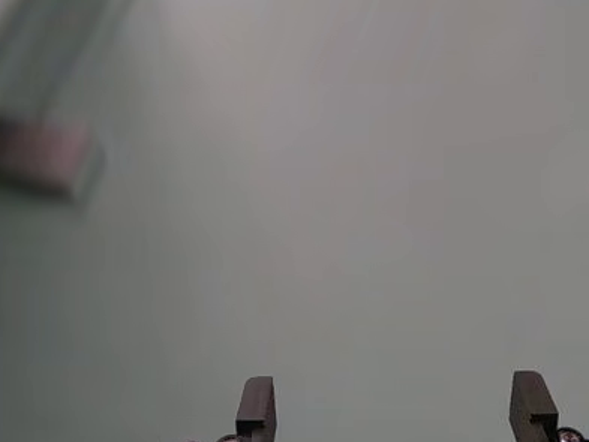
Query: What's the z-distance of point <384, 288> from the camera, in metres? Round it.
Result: 0.72 m
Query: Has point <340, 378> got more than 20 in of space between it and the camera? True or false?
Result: true
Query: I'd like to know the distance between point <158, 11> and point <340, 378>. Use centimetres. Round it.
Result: 62 cm
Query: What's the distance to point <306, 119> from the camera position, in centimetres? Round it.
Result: 82 cm
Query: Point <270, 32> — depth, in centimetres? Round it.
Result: 88 cm
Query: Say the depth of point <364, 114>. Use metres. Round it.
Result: 0.81 m
